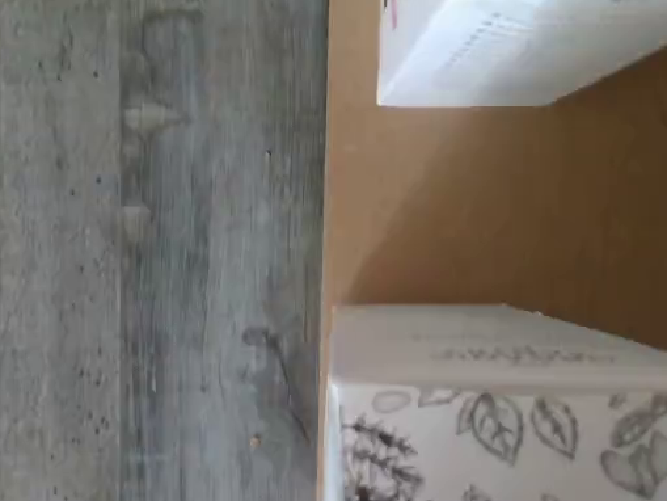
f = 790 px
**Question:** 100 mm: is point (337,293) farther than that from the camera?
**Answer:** yes

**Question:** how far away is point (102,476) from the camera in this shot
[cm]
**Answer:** 36.8 cm

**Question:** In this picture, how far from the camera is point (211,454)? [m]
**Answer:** 0.372 m

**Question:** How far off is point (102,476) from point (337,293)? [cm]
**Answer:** 15.5 cm

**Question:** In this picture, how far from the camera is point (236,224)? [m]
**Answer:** 0.369 m

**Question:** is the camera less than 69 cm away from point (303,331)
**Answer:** yes

